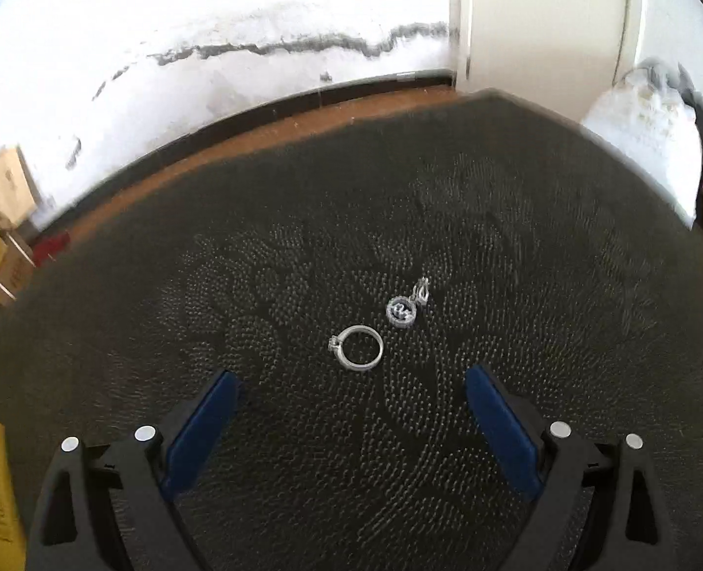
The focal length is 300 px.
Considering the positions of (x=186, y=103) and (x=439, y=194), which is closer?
(x=439, y=194)

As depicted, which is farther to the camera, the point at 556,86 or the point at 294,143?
the point at 556,86

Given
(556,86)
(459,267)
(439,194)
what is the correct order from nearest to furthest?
1. (459,267)
2. (439,194)
3. (556,86)

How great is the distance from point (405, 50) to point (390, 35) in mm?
123

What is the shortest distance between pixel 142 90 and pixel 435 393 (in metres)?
1.40

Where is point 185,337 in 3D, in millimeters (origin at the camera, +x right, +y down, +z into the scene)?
(-82, 26, 132)

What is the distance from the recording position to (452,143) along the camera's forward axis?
221 mm

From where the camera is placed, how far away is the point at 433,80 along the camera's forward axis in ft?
4.48

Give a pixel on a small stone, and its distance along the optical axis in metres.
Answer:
(335, 343), 0.127 metres

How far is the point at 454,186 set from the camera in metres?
0.19

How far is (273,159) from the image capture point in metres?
0.22

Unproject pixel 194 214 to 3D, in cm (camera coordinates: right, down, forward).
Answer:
(-10.9, -4.9, 18.6)

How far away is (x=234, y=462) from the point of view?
9.8 cm

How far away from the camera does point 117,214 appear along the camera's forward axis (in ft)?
0.67

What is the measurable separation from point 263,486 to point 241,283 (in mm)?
99

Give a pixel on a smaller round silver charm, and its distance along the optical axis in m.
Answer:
[402,309], 0.135 m

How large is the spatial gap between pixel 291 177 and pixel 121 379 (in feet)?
0.55

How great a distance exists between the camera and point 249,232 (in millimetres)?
170

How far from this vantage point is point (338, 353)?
4.91 inches
